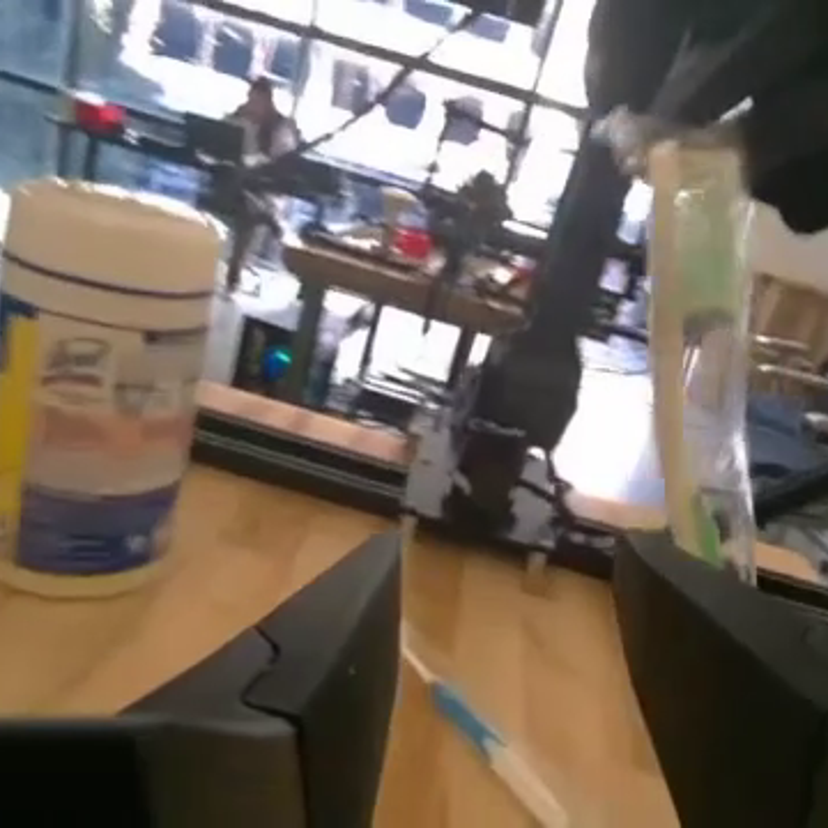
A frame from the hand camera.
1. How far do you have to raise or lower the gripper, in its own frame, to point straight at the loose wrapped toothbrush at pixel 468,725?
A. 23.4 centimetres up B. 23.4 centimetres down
B
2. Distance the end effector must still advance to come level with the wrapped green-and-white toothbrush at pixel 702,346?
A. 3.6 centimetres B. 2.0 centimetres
A
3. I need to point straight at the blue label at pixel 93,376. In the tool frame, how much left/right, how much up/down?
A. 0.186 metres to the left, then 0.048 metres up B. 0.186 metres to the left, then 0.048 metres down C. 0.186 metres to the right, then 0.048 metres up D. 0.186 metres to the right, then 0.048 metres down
B
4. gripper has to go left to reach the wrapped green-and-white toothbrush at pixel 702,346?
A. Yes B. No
B
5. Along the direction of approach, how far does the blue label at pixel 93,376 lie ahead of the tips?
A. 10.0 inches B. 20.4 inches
A
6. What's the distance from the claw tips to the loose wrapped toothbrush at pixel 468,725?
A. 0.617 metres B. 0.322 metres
B
